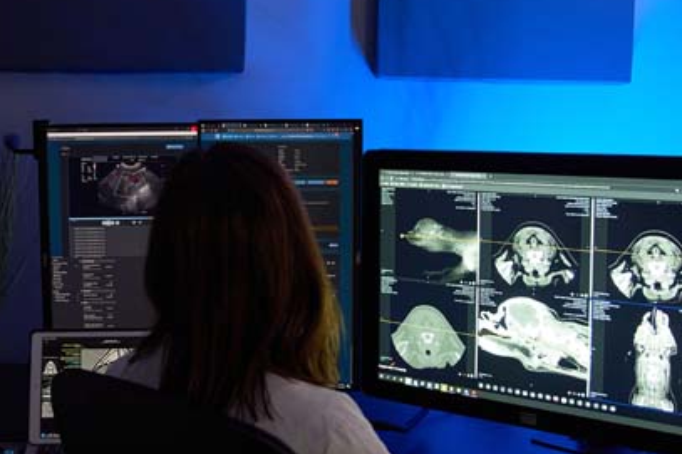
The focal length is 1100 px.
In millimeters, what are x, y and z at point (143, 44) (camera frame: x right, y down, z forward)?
(-447, -414, 2457)

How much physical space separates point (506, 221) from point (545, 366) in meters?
0.25

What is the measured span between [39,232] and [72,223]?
0.65ft

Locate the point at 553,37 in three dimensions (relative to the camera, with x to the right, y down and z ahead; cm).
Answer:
(48, -43, 258)

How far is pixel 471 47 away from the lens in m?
2.58

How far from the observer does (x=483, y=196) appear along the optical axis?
192cm

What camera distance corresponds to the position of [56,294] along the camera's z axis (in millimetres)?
2205

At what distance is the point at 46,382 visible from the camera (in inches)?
77.0

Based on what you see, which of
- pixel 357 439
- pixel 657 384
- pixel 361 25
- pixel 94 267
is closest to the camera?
pixel 357 439

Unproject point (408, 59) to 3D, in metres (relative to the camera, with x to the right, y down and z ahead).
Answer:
(0.15, -0.39, 2.57)

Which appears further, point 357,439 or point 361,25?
point 361,25

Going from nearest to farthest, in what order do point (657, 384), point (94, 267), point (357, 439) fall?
point (357, 439) → point (657, 384) → point (94, 267)

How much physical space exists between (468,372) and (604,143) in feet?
3.03

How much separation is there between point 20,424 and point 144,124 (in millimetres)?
632

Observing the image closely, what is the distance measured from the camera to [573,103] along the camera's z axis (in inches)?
104

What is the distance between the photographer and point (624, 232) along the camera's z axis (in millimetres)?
1820

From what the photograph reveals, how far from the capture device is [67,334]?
2006 millimetres

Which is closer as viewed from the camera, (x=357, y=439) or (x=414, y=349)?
(x=357, y=439)

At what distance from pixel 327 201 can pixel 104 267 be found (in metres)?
0.47

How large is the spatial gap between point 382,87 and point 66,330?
1.01m

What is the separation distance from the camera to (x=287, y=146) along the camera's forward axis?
7.20ft

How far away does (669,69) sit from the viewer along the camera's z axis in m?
2.67
